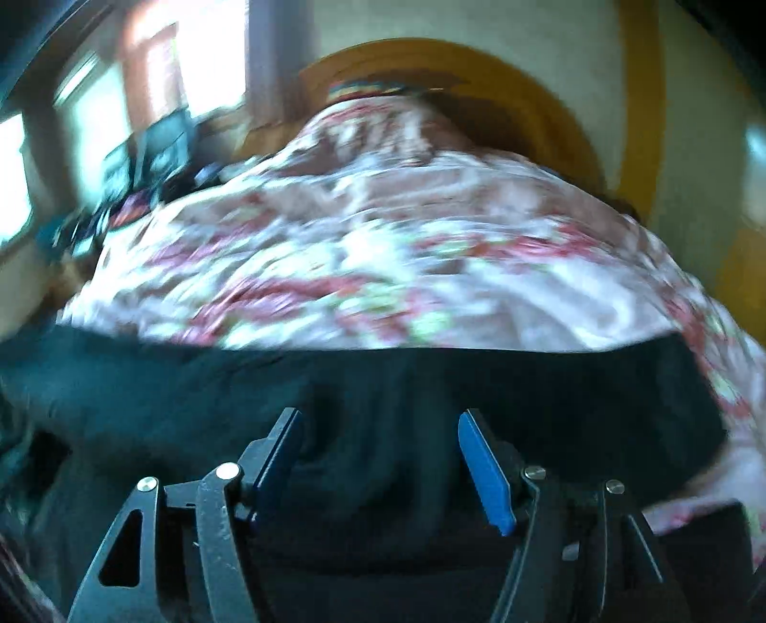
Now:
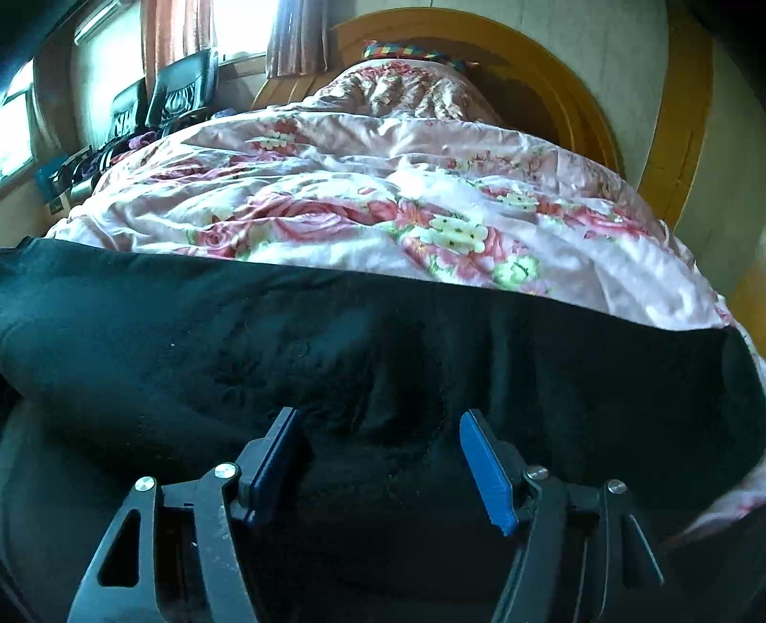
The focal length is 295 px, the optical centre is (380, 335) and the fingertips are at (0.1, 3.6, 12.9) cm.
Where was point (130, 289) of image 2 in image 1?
[140, 371]
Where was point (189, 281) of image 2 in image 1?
[184, 364]
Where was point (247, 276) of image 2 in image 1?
[222, 360]
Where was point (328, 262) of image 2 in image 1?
[279, 341]
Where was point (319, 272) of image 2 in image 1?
[269, 353]
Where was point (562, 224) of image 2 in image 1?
[492, 262]
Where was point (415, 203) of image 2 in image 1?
[351, 275]
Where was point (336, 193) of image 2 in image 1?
[292, 272]
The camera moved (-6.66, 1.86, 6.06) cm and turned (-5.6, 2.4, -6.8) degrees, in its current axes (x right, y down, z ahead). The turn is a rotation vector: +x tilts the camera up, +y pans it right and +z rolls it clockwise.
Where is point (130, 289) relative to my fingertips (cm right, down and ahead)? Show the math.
Match in image 1: (140, 371)
Lens distortion: too large to triangulate
Depth by eye ≈ 15.9 cm
Right of the camera ≈ -18.8 cm
Down from the camera ≈ -3.4 cm
Offset = (right, down, depth) − fingertips = (-18.8, -3.4, 15.9) − (0.1, 3.6, 12.9) = (-18.9, -7.0, 3.0) cm
Would the fingertips close on that exact spot? no
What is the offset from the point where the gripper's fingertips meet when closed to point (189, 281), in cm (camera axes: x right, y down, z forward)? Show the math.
Match in image 1: (184, 364)
Lens distortion: too large to triangulate
Depth by eye ≈ 16.6 cm
Right of the camera ≈ -12.9 cm
Down from the camera ≈ -3.6 cm
Offset = (right, down, depth) − fingertips = (-12.9, -3.6, 16.6) − (0.1, 3.6, 12.9) = (-13.0, -7.2, 3.7) cm
Would the fingertips close on that exact spot? no
